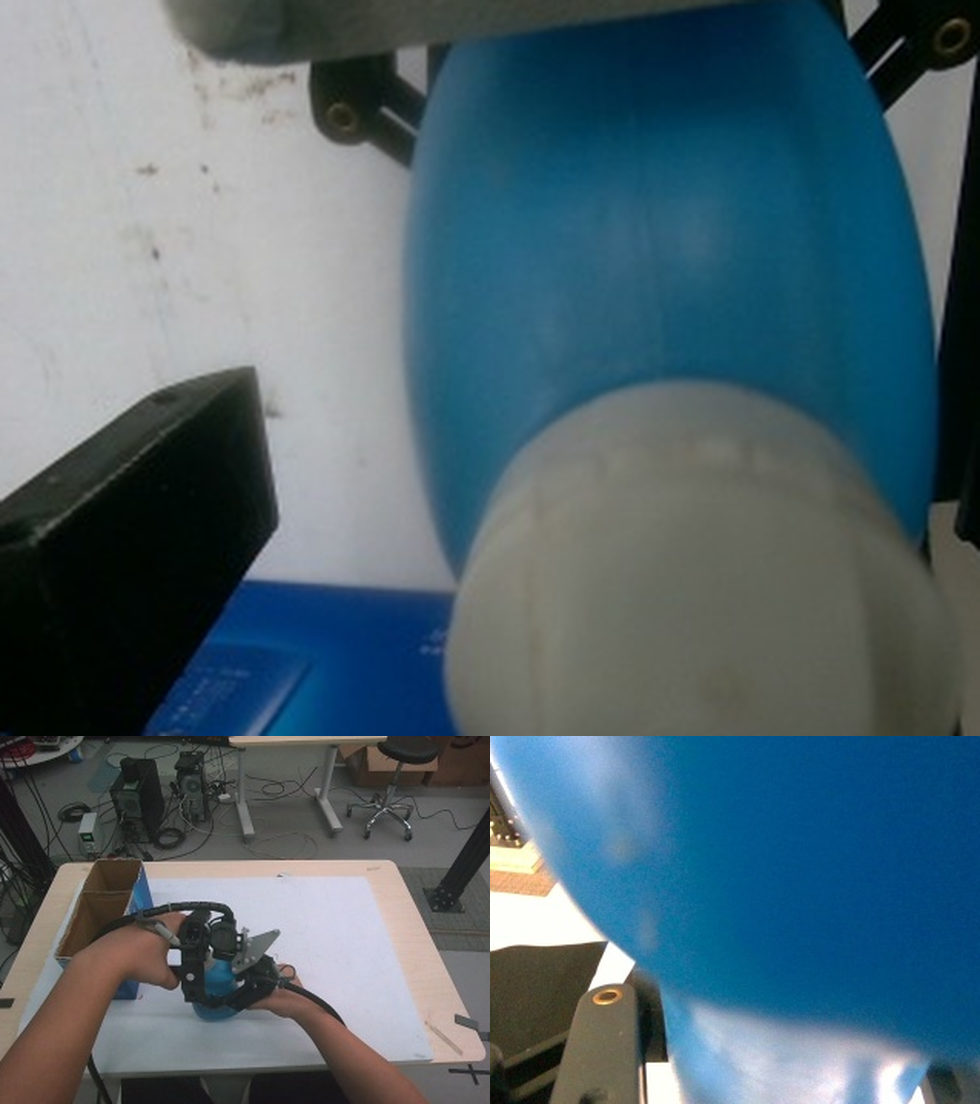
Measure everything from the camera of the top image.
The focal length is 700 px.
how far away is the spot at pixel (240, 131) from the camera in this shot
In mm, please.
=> The estimated depth of the spot at pixel (240, 131) from the camera is 262 millimeters.
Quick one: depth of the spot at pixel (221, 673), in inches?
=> The spot at pixel (221, 673) lies at roughly 10.9 inches from the camera.
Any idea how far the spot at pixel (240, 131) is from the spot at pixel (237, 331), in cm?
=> The direct distance between the spot at pixel (240, 131) and the spot at pixel (237, 331) works out to 7.8 centimeters.
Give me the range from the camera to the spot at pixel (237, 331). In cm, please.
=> The depth of the spot at pixel (237, 331) is 29.0 centimeters.
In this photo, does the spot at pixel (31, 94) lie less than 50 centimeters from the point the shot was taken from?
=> yes
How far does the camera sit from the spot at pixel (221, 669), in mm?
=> From where the picture was taken, the spot at pixel (221, 669) is about 279 millimeters away.
